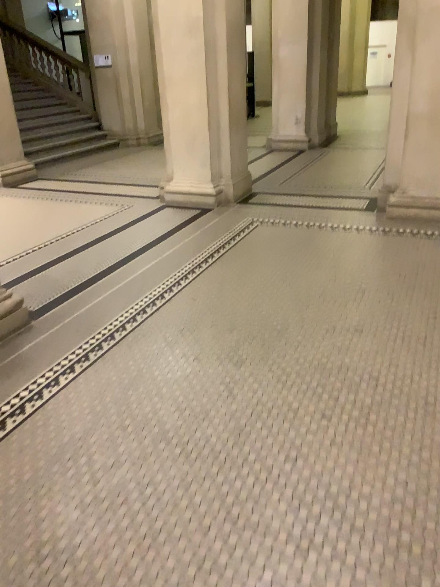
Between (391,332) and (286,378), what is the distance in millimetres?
810

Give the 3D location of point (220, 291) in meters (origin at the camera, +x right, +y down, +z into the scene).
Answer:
(0.01, 0.03, 3.61)

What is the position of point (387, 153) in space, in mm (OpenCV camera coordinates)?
(1709, -1354, 4930)

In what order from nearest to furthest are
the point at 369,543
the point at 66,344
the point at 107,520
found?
the point at 369,543 < the point at 107,520 < the point at 66,344

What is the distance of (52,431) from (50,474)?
11.2 inches

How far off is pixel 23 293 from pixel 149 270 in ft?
3.24

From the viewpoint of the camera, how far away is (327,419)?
7.37ft

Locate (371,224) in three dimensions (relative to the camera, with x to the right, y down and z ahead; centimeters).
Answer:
(151, -62, 481)

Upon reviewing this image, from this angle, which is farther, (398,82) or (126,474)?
(398,82)

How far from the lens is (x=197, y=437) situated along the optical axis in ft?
7.15

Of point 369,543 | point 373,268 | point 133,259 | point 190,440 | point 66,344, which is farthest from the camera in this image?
point 133,259

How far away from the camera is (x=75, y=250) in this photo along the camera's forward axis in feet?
15.0

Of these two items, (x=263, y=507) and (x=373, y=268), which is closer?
(x=263, y=507)

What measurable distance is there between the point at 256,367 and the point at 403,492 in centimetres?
103

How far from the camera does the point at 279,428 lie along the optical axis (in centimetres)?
220

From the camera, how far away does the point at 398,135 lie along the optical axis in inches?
188

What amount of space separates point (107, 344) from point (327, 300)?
4.95 ft

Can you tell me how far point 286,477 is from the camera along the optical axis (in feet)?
6.38

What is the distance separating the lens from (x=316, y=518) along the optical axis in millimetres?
1763

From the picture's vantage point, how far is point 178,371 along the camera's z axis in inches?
106

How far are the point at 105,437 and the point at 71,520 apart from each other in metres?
0.45

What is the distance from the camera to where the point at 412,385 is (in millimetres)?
2457

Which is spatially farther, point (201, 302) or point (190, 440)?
point (201, 302)
